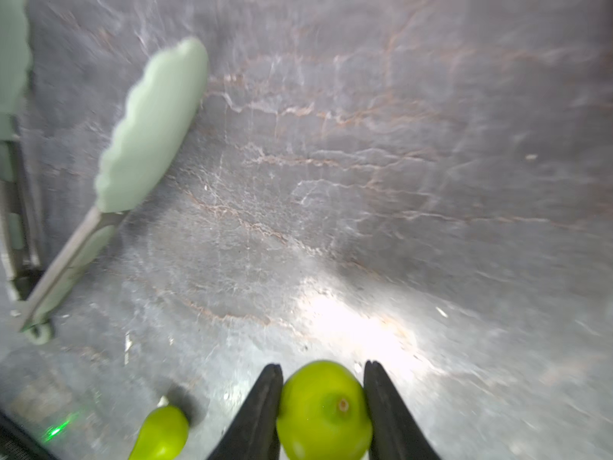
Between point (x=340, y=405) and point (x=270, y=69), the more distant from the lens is point (x=270, y=69).
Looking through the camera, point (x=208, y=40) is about 13.1cm away.
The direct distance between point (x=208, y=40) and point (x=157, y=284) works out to 13.6cm.
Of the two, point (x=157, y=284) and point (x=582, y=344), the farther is point (x=157, y=284).
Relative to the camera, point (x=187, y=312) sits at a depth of 16.9cm.
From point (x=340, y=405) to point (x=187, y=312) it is 12.6cm.
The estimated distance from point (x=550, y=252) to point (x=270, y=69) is 14.5cm.
